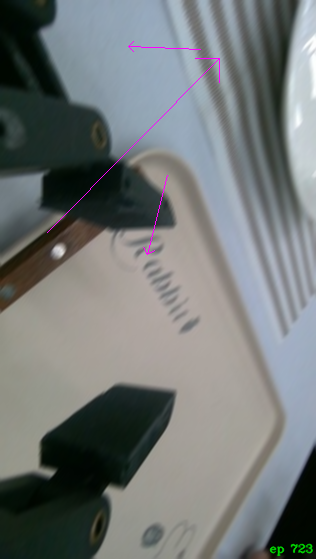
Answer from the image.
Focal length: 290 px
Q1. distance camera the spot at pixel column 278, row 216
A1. 10.6 inches

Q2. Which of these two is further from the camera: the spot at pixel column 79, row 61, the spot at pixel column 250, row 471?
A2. the spot at pixel column 250, row 471

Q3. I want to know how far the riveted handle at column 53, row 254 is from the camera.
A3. 5.1 inches

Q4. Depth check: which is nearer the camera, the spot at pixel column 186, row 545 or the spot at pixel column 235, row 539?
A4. the spot at pixel column 186, row 545

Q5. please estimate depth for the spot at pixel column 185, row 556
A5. 11.3 inches

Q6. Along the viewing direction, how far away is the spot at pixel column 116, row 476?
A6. 2.7 inches

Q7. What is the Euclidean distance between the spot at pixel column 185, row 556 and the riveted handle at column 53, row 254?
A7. 13.3 inches

